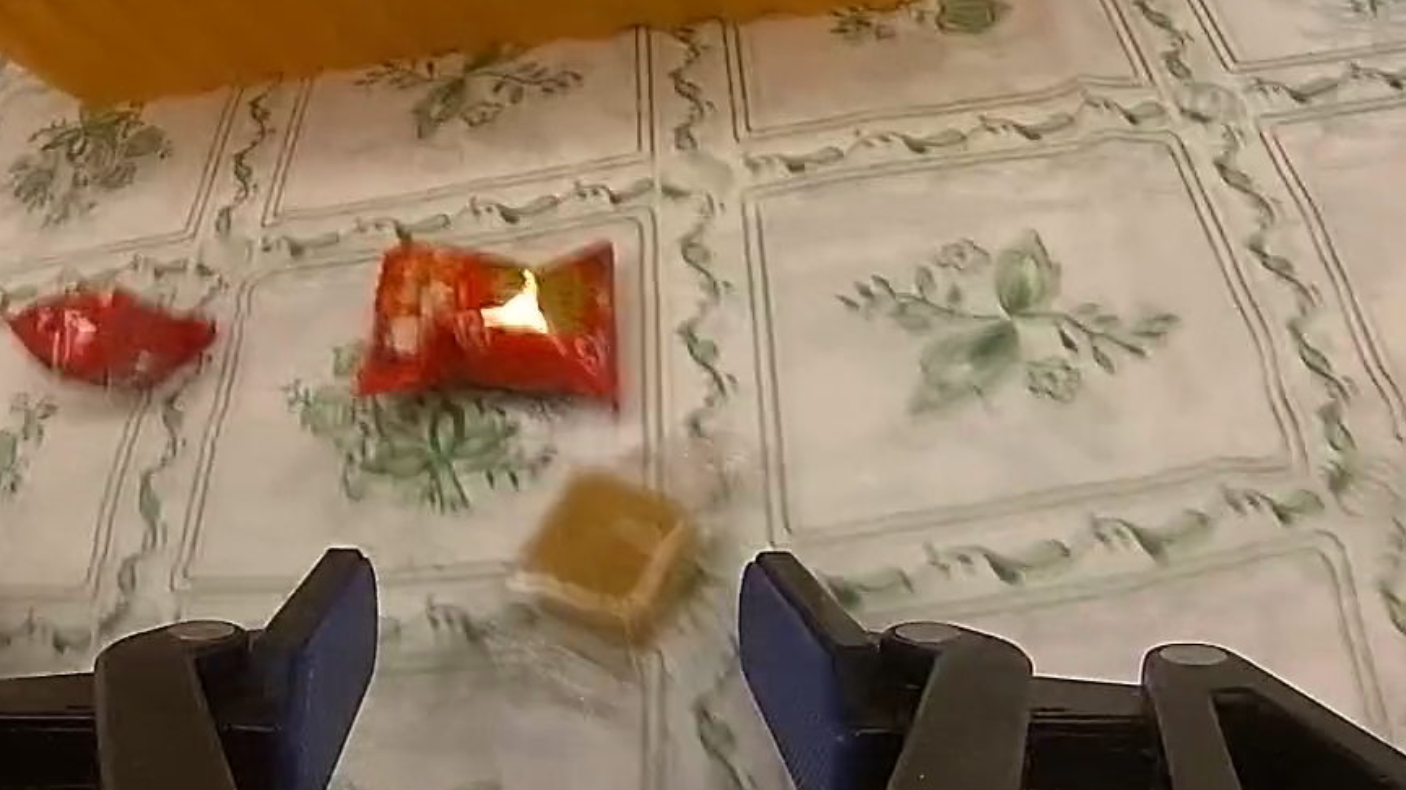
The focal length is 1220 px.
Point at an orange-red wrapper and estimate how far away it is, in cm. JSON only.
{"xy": [462, 317], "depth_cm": 19.5}
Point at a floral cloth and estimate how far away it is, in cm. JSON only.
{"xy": [1320, 244], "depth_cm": 17.7}
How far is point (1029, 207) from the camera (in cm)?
20.0
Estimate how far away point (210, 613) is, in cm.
19.1
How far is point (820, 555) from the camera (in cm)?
17.0
